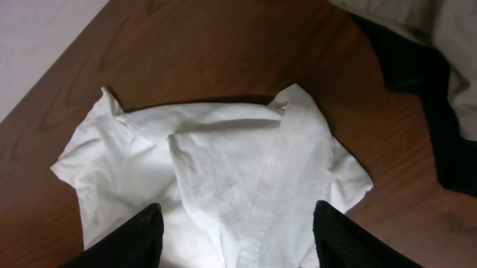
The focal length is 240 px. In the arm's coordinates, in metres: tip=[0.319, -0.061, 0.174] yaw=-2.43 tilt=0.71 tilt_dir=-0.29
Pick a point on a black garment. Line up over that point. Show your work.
Black garment: pixel (413, 63)
Where the gripper would land: (305, 190)
Error right in the picture ≈ 0.101 m
Error up in the picture ≈ 0.120 m
Picture right, in the arm's axes = (cos(yaw), sin(yaw)) = (cos(-2.43), sin(-2.43)) = (-0.757, -0.653)
Picture up, in the arm's axes = (-sin(yaw), cos(yaw)) = (0.653, -0.757)
Move = error right × picture right + error up × picture up = 0.101 × (-0.757, -0.653) + 0.120 × (0.653, -0.757) = (0.002, -0.157) m
Goal = tip + move = (0.319, -0.061) + (0.002, -0.157) = (0.321, -0.218) m
Distance to move = √(0.002² + (-0.157)²) = 0.157 m
Lined up before the move (within 0.02 m)? 0.157 ≥ 0.02, so no
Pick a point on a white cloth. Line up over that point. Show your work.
White cloth: pixel (237, 164)
Where the gripper would land: (305, 190)
Error right in the picture ≈ -0.071 m
Error up in the picture ≈ 0.026 m
Picture right, in the arm's axes = (cos(yaw), sin(yaw)) = (cos(-2.43), sin(-2.43)) = (-0.757, -0.653)
Picture up, in the arm's axes = (-sin(yaw), cos(yaw)) = (0.653, -0.757)
Move = error right × picture right + error up × picture up = -0.071 × (-0.757, -0.653) + 0.026 × (0.653, -0.757) = (0.071, 0.027) m
Goal = tip + move = (0.319, -0.061) + (0.071, 0.027) = (0.390, -0.034) m
Distance to move = √(0.071² + 0.027²) = 0.076 m
Lined up before the move (within 0.02 m)? 0.076 ≥ 0.02, so no
